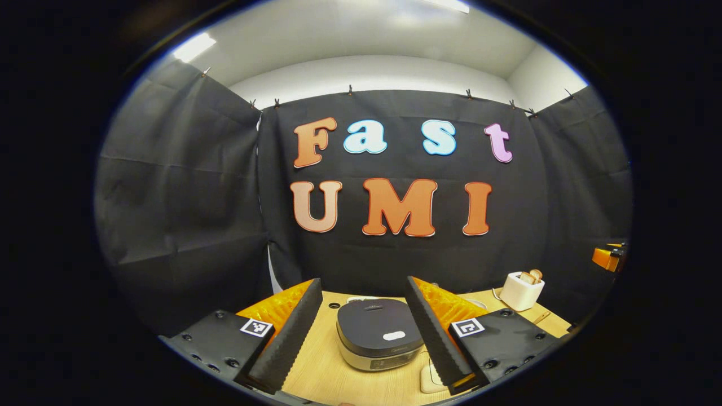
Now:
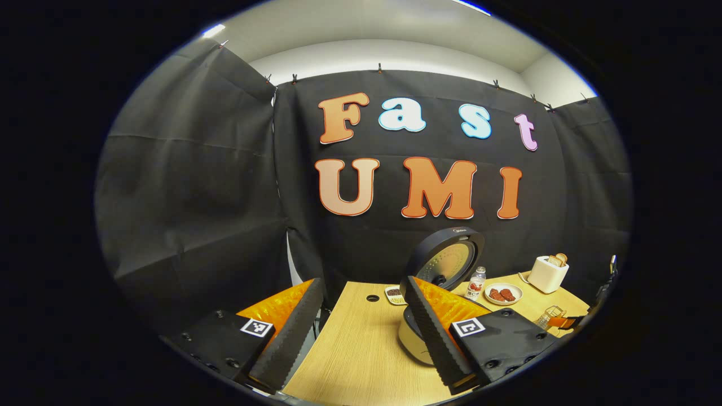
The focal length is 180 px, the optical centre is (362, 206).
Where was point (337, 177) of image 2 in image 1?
[307, 198]
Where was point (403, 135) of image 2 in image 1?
[365, 157]
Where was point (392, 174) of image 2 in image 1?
[354, 195]
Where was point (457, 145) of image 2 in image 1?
[417, 164]
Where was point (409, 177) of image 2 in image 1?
[369, 197]
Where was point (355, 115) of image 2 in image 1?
[323, 140]
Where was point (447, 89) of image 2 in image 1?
[412, 107]
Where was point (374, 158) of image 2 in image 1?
[338, 180]
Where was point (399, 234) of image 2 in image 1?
[363, 249]
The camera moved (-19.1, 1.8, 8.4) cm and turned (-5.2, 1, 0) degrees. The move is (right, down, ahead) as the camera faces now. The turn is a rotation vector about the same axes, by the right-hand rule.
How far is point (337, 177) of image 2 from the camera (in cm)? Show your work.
Match in image 1: (307, 198)
Lens distortion: small
With the camera's turn undone = (307, 198) rotated by (5.2, -1, 0) degrees = (303, 181)
Disparity in x = 303 - 337 = -34 px
Pixels from centre = 303 - 362 = -59 px
Depth = (focal length × move right - pixels from centre × move ahead) / disparity = (180 × (-19.1) - (-59) × 8.4) / (-34) = (-3438 - (-495.6)) / (-34) = -2942.4 / (-34) = 86.5 cm
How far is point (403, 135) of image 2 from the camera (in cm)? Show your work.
Match in image 1: (365, 157)
Lens distortion: too large to triangulate
Depth ≈ 76.4 cm
